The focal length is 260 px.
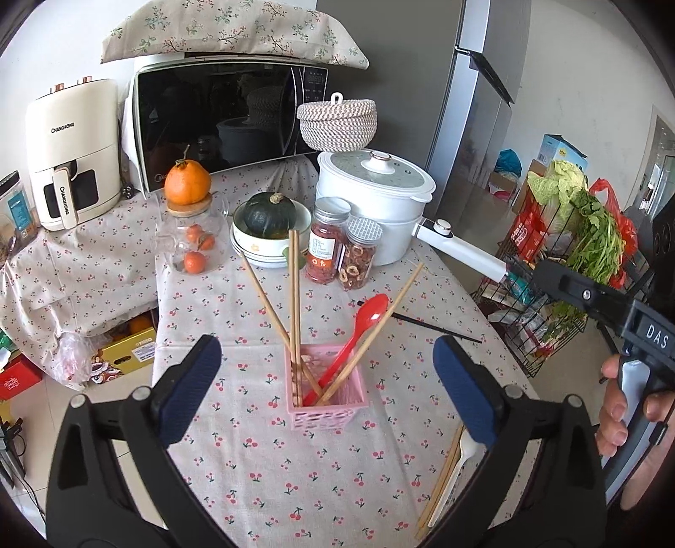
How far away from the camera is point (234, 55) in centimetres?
35.4

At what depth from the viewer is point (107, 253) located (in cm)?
41.4

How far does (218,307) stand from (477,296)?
62.4 cm

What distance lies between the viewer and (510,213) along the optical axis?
6.282ft

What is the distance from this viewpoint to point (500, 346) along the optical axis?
39.5cm

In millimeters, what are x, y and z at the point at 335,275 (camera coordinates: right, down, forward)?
(17, 19, 474)

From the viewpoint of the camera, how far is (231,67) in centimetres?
36.8

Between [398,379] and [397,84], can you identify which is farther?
[397,84]

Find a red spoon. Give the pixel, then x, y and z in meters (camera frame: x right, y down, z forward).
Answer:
[364, 320], at (0.040, 0.056, 0.259)

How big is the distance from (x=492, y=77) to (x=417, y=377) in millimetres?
869

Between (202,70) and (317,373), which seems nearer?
(317,373)

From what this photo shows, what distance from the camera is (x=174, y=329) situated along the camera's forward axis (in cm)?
34.1

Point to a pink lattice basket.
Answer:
(325, 401)

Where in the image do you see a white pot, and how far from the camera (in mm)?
(376, 190), 395 mm

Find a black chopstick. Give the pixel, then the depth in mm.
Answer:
[422,324], 424 mm

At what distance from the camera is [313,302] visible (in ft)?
1.427

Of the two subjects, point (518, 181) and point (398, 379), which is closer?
point (398, 379)

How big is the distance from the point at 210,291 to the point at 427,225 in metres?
0.419

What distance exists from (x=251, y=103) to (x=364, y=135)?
250mm

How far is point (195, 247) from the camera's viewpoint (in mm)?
442

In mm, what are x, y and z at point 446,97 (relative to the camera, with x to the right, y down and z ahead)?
(306, -428, 506)

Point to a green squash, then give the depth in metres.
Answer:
(269,235), 0.449 metres

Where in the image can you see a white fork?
(465, 452)
